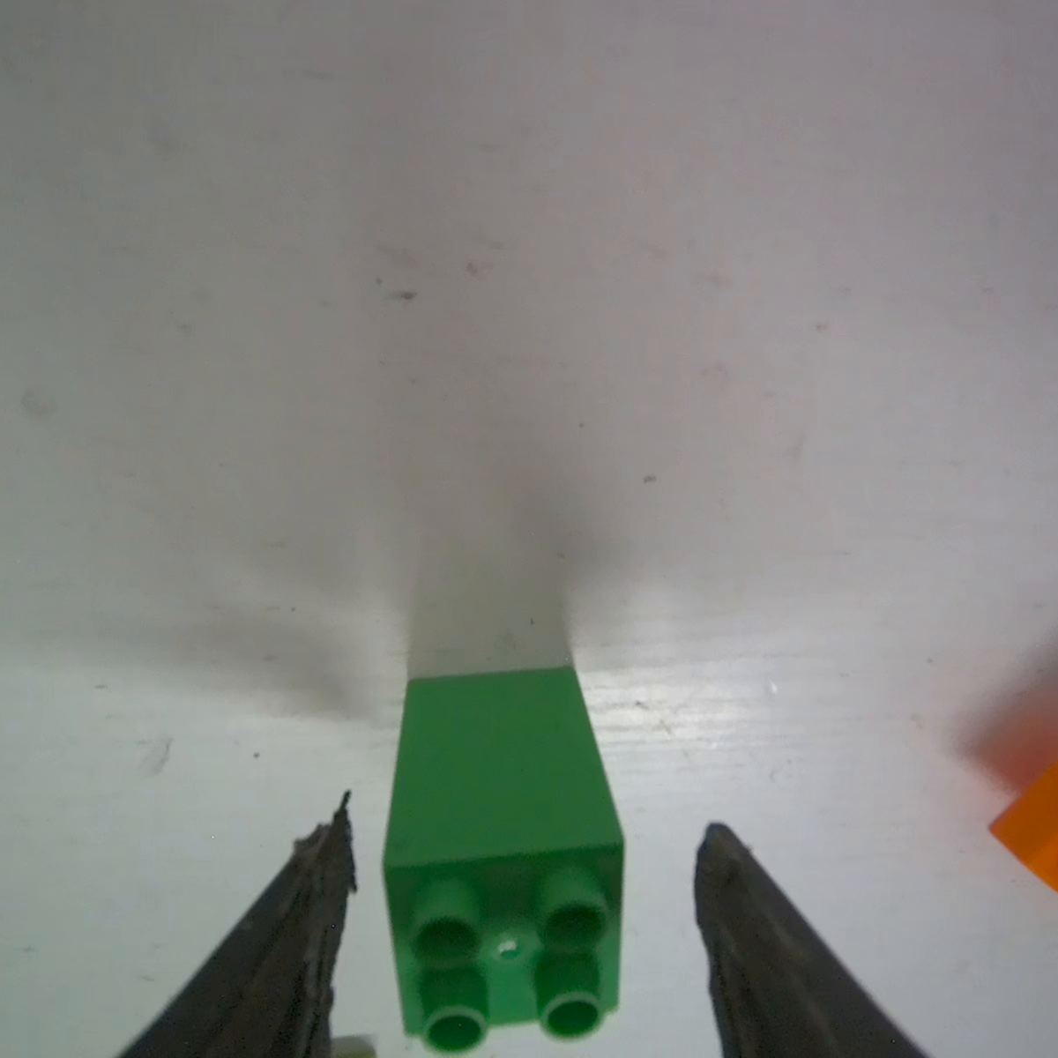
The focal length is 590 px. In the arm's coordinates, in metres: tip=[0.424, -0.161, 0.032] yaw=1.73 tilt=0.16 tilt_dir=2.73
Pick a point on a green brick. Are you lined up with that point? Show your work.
Green brick: at (494, 770)
Going straight down, the gripper lands at: (525, 857)
Gap right in the image ≈ -0.005 m
Gap up in the image ≈ 0.016 m
Image right, in the arm's axes = (cos(yaw), sin(yaw)) = (cos(1.73), sin(1.73)) = (-0.159, 0.987)
Image up, in the arm's axes = (-sin(yaw), cos(yaw)) = (-0.987, -0.159)
Move = gap right · image right + gap up · image up = -0.005 · (-0.159, 0.987) + 0.016 · (-0.987, -0.159) = (-0.015, -0.007) m
New position = tip + move = (0.424, -0.161) + (-0.015, -0.007) = (0.409, -0.168) m
Distance to move = √((-0.015)² + (-0.007)²) = 0.017 m
Lined up (within 0.02 m)? 0.017 < 0.02, so yes
